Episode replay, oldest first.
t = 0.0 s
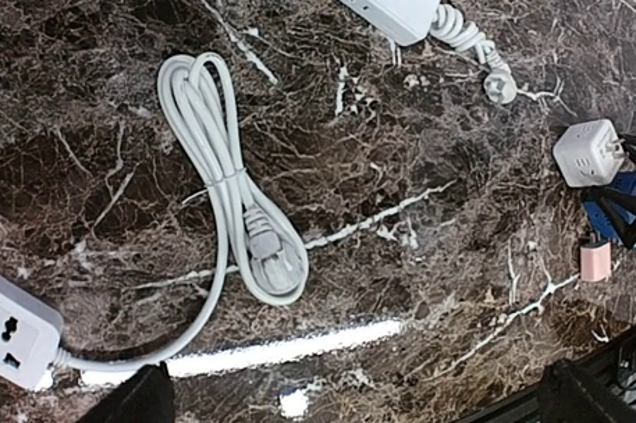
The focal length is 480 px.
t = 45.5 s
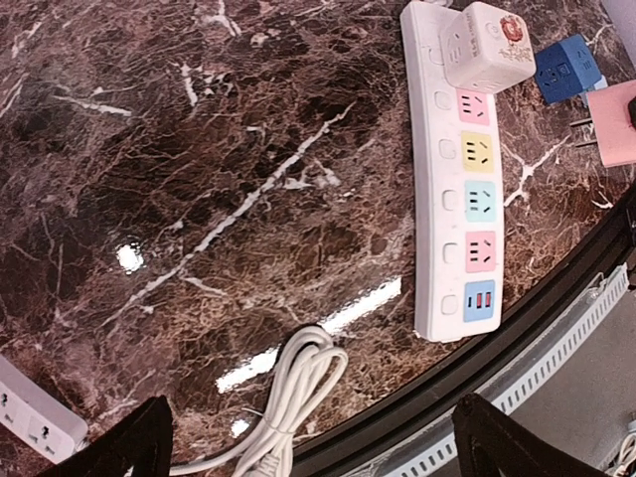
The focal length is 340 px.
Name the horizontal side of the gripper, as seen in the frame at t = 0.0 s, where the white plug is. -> Right
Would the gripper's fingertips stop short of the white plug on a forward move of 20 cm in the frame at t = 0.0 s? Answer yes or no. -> Yes
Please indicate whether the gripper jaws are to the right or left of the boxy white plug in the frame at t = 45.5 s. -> Left
